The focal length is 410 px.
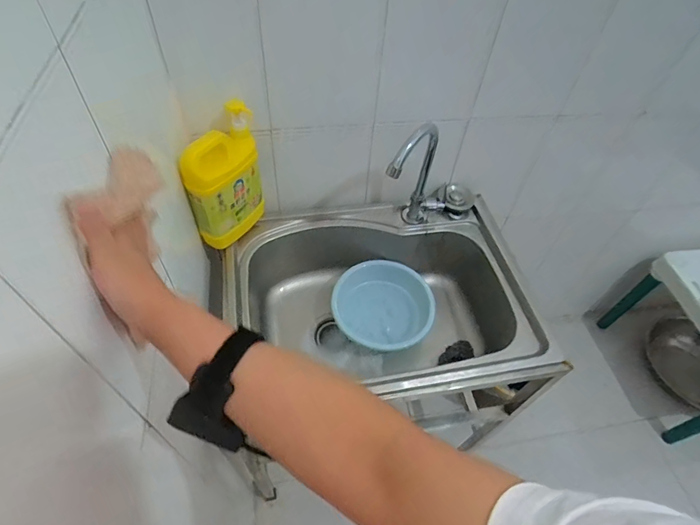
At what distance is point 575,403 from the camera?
147.4 cm

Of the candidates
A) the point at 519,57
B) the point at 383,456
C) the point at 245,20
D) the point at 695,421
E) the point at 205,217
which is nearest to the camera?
the point at 383,456

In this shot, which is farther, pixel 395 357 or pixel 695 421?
pixel 695 421

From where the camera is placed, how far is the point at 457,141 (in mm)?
892

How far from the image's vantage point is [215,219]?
74.5cm

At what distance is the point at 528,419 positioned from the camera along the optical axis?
1472mm

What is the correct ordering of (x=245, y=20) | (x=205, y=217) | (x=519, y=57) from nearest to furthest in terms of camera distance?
(x=245, y=20) < (x=205, y=217) < (x=519, y=57)

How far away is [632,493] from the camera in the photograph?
1391 mm

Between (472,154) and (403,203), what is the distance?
0.606m

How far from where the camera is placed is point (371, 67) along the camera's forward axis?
719 millimetres

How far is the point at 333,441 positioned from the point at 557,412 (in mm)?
1457

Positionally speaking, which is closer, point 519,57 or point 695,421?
point 519,57

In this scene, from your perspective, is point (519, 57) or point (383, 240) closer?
point (383, 240)

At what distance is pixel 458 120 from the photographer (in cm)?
85.8

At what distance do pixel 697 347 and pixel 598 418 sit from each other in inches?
20.43

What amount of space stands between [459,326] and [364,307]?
8.78 inches

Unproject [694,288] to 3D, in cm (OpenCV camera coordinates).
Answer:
(106.1, 7.9, 126.0)

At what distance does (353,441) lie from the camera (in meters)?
0.288

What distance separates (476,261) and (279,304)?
454mm

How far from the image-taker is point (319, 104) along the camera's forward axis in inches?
30.04

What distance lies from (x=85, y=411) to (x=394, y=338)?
652 mm

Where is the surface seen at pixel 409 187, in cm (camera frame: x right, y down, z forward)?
(12.7, -16.1, 87.8)

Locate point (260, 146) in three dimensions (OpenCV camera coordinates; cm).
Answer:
(-17.5, -22.6, 79.8)
